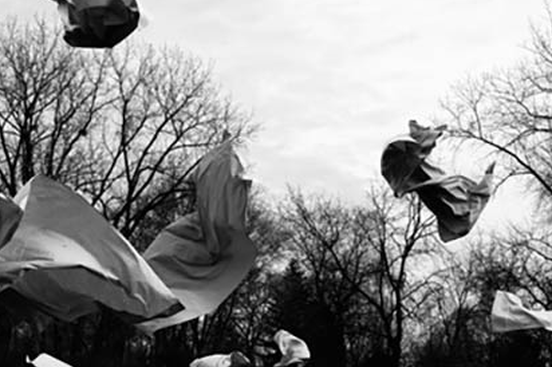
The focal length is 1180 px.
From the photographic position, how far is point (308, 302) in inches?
1644

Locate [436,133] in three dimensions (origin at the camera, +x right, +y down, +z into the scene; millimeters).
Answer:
(1377, -432, 10128)

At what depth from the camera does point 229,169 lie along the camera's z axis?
8.85 meters

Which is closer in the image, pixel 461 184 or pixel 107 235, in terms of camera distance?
pixel 107 235

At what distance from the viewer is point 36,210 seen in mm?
8114

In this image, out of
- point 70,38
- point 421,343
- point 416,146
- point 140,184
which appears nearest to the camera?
point 70,38

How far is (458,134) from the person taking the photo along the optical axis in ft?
115

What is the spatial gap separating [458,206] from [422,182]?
0.44 metres

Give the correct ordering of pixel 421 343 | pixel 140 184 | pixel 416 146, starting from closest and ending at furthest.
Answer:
pixel 416 146 < pixel 140 184 < pixel 421 343

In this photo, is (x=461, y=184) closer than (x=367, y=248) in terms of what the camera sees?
Yes

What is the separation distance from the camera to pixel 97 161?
4222 centimetres

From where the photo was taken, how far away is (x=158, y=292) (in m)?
8.04

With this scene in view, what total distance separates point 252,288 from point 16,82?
1361 centimetres

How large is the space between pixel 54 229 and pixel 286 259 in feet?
141

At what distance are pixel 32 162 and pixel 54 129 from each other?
1364 millimetres

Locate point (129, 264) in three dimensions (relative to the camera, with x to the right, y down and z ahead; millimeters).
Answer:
(-978, 541, 7976)

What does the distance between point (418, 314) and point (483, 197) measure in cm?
3867

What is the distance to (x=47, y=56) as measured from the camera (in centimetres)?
4057

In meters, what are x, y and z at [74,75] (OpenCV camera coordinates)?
(-6.92, -3.71, 41.04)

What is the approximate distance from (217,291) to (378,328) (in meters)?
39.4

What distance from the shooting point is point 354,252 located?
4992 centimetres

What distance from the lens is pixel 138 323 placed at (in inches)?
328

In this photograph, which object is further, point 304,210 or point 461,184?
point 304,210
